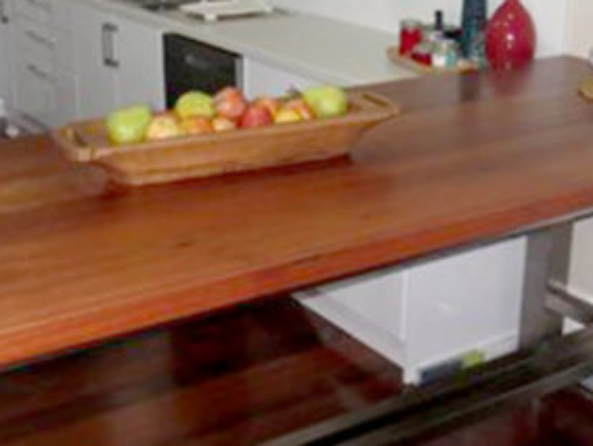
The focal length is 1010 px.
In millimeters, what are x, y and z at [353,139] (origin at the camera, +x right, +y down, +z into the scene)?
(104, -154, 1843)

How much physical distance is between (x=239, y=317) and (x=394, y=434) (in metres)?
1.33

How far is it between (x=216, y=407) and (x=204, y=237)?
136 centimetres

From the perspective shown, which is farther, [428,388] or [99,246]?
[428,388]

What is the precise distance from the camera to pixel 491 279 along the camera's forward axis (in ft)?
9.55

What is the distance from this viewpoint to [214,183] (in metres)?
1.73

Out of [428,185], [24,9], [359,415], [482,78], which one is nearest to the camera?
[428,185]

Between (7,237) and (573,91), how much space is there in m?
1.45

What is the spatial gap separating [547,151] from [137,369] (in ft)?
4.97

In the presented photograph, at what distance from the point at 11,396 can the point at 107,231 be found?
1.48m

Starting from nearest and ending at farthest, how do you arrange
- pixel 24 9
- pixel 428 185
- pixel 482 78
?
pixel 428 185 → pixel 482 78 → pixel 24 9

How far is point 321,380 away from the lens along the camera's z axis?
2894mm

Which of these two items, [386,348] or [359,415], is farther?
[386,348]

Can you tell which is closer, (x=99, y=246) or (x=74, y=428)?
(x=99, y=246)

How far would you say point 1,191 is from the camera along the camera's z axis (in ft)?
5.49

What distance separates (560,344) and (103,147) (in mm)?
1233

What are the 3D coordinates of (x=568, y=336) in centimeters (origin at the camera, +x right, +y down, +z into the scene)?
(65, 27, 243)

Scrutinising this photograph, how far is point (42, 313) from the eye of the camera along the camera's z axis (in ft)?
4.11

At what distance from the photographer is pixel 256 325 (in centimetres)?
323

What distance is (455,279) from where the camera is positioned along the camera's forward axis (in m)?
2.83

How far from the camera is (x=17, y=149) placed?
1886 mm

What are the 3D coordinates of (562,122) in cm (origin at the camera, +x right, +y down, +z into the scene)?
(56, -21, 212)

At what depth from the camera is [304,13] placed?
3.81 meters
